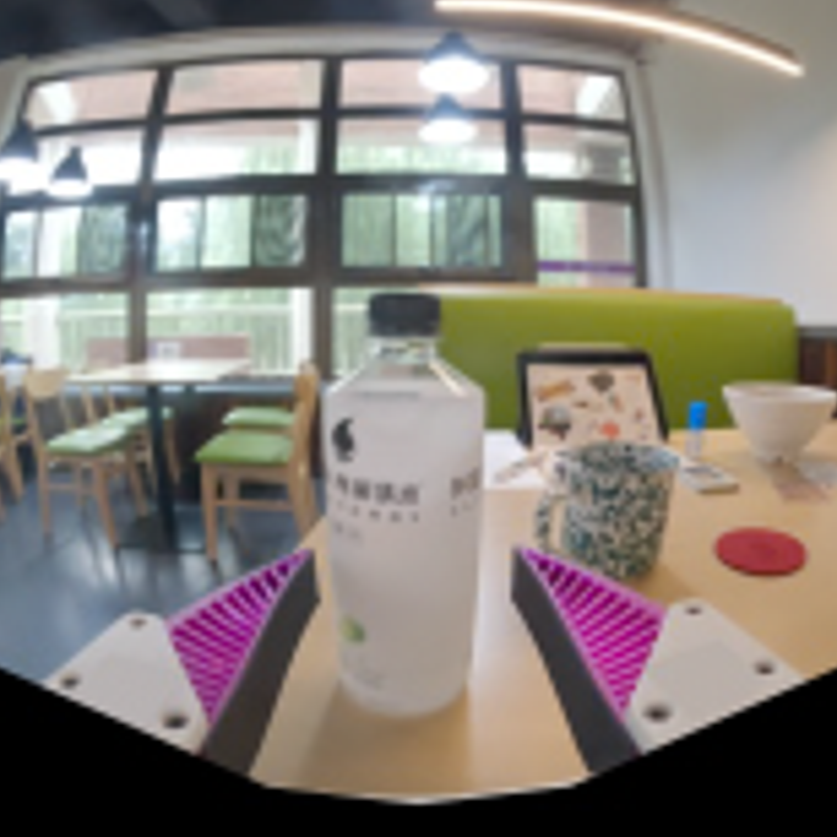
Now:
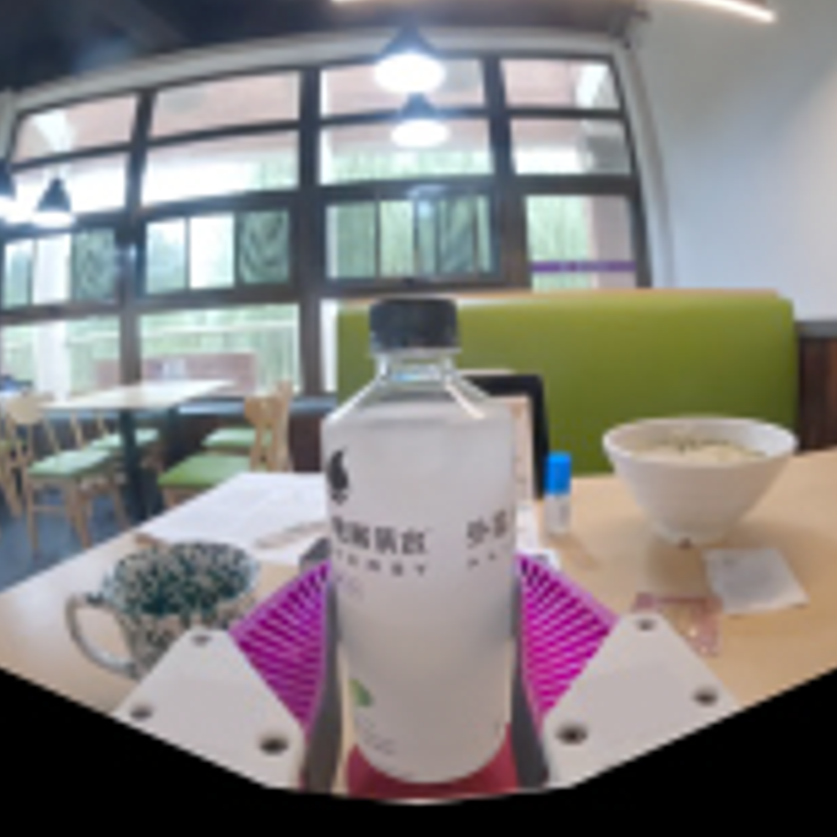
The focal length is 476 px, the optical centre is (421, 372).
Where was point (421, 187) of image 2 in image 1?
[436, 182]
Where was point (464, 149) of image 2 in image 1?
[478, 149]
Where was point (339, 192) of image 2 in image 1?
[356, 182]
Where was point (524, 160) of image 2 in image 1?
[535, 163]
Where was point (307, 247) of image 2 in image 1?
[323, 233]
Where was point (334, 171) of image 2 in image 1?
[351, 160]
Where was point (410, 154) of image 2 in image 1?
[426, 150]
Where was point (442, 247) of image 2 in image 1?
[454, 241]
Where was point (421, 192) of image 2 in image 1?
[436, 188]
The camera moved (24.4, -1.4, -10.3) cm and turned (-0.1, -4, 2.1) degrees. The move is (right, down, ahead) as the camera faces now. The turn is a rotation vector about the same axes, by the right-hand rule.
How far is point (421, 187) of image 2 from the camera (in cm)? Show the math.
Same point in image 1: (436, 182)
Lens distortion: too large to triangulate
Depth by eye ≈ 281.8 cm
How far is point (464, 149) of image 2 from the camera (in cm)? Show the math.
Same point in image 1: (478, 149)
Lens distortion: too large to triangulate
Depth by eye ≈ 279.4 cm
